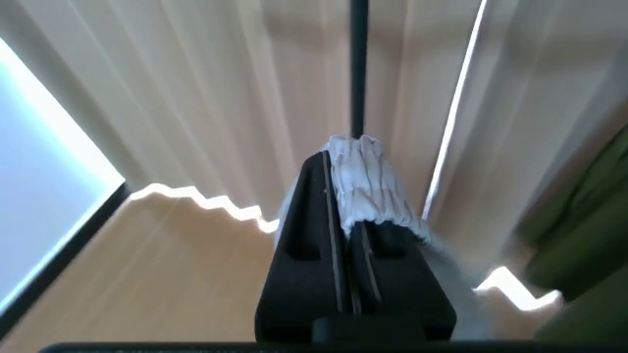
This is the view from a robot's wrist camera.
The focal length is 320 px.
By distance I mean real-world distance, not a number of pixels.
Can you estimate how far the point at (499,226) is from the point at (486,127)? 14.1 inches
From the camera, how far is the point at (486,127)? 26.4 inches
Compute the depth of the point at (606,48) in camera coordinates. 19.6 inches
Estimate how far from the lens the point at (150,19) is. 29.1 inches
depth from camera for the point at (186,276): 51.6 inches
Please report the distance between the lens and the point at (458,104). 25.5 inches
